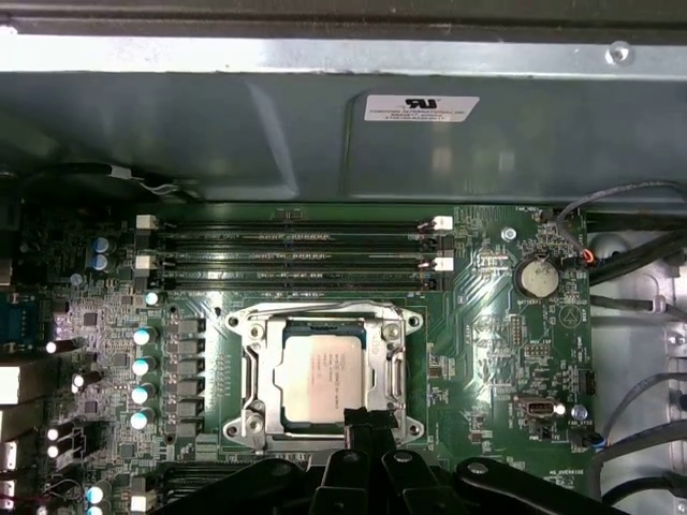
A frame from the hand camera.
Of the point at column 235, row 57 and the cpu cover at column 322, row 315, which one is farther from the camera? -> the cpu cover at column 322, row 315
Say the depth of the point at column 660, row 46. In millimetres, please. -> 81 millimetres
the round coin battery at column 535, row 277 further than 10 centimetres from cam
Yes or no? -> yes
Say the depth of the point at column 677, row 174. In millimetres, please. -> 181 millimetres
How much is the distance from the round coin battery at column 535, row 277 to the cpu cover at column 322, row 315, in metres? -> 0.113 metres
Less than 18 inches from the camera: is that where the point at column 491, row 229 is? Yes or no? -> yes
